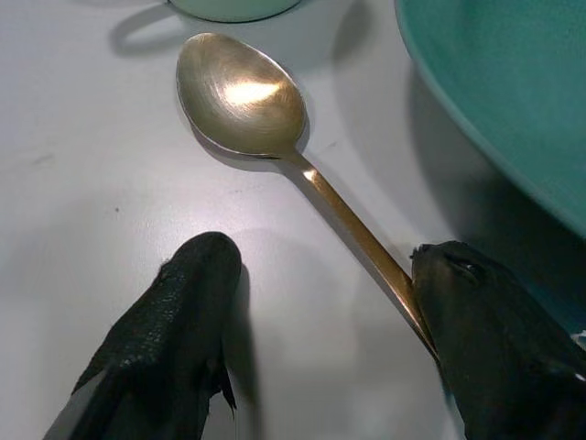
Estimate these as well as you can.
Along the camera's viewing axis, the gold spoon at 302,169 is 5 inches out.
From where the picture was taken, the spot at 379,164 is about 5 inches away.
A string stretched from the spot at 334,78 to the spot at 516,338 would measure 4 inches.
In this image, the depth of the spot at 318,231 is roughly 4 inches.
The distance between the lens and the spot at 334,78 is 5 inches.
The range from the camera to the spot at 24,356 is 4 inches.
From the lens, the spot at 380,159 is about 5 inches away.
